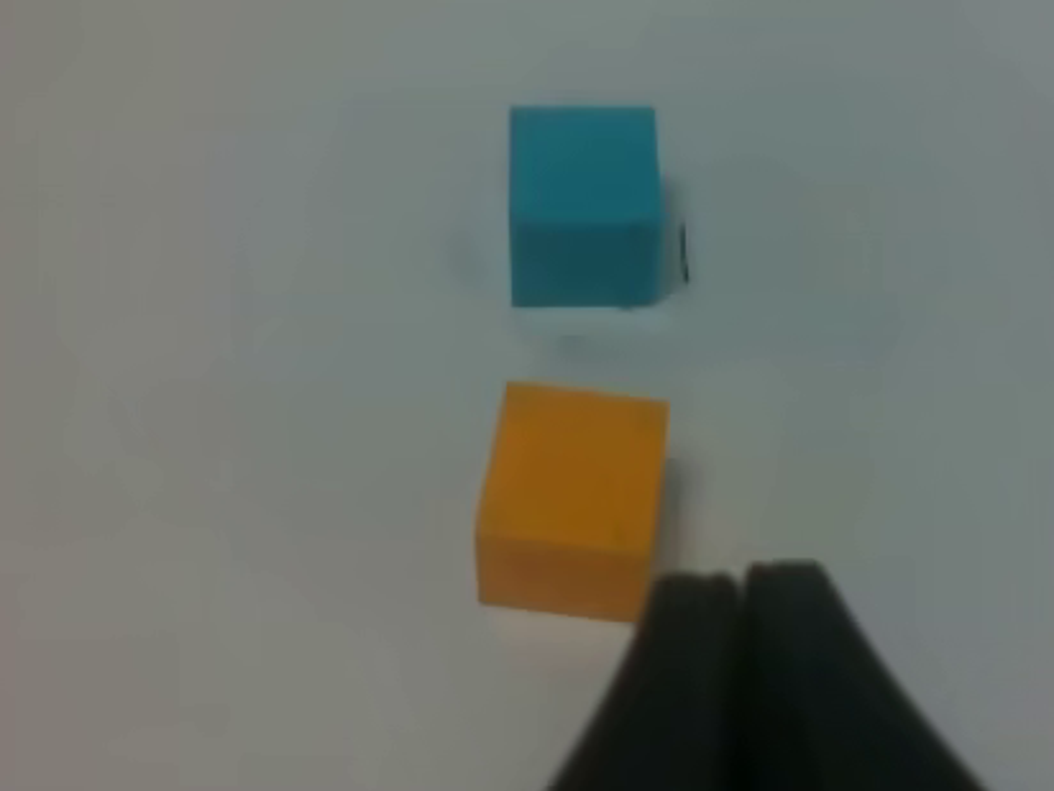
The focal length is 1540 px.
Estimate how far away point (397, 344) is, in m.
0.424
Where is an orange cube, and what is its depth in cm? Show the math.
Location: (574, 500)
Endpoints: (556, 612), (585, 391)
Apparent size = sqrt((585 - 556)^2 + (612 - 391)^2) = 223 px
Actual size: about 5.4 cm
Distance from the camera = focal length * actual size / apparent size = 1540 * 5.4 / 223 = 37.3 cm
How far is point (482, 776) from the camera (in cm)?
35.5
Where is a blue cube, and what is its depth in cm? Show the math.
Location: (584, 200)
Endpoints: (587, 108), (587, 305)
Apparent size = 305 - 108 = 197 px
Actual size: about 5.5 cm
Distance from the camera = focal length * actual size / apparent size = 1540 * 5.5 / 197 = 43.0 cm
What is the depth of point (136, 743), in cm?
35.4
